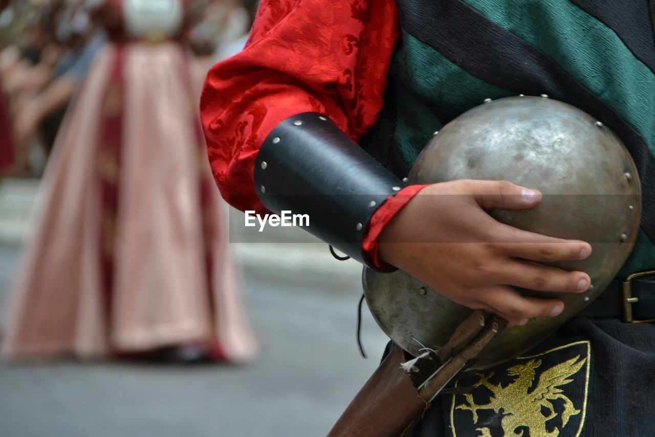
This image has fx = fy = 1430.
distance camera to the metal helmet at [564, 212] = 1224 millimeters.
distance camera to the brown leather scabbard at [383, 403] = 1334 millimeters.
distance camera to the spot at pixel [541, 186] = 1225 millimeters.
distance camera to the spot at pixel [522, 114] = 1271 millimeters.
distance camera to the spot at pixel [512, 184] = 1208 millimeters.
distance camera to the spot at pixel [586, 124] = 1270 millimeters.
